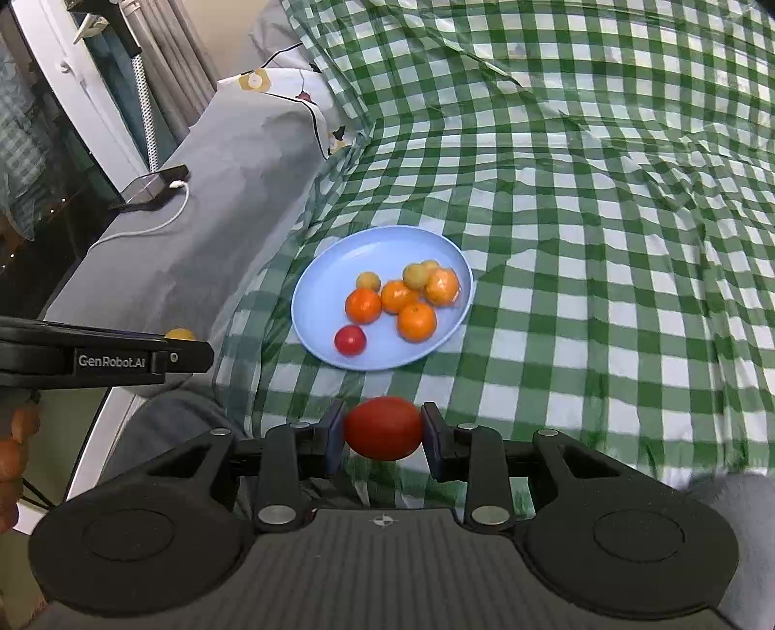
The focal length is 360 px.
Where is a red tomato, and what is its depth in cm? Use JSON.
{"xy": [383, 429], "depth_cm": 12.4}
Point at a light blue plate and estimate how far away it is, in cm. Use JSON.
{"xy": [380, 250], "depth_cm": 43.9}
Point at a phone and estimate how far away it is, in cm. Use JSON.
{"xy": [149, 191], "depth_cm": 38.0}
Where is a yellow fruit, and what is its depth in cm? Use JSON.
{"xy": [367, 281], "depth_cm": 39.8}
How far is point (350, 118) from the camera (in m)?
0.58
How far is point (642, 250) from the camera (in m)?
0.35
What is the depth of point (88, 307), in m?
0.30
